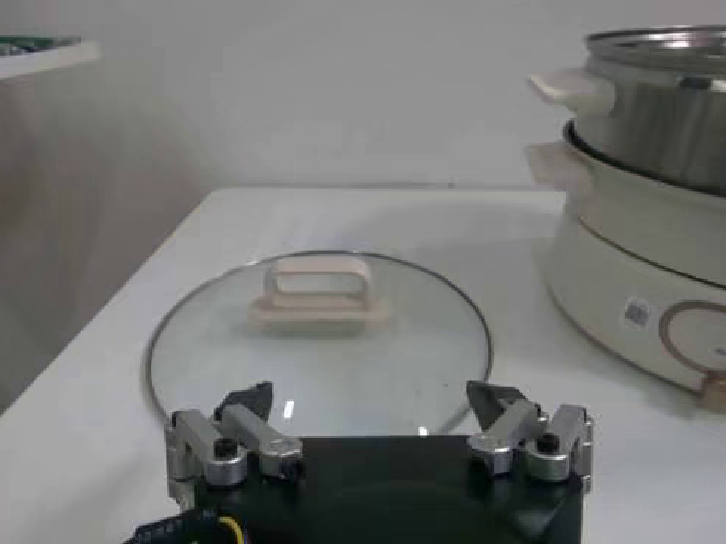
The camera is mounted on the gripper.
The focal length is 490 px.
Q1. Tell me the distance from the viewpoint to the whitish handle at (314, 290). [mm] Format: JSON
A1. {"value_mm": 406}

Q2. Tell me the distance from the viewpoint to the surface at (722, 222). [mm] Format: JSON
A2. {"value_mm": 293}

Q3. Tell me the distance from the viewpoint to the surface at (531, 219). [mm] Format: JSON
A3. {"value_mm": 624}

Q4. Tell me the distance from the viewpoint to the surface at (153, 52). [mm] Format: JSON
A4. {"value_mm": 662}

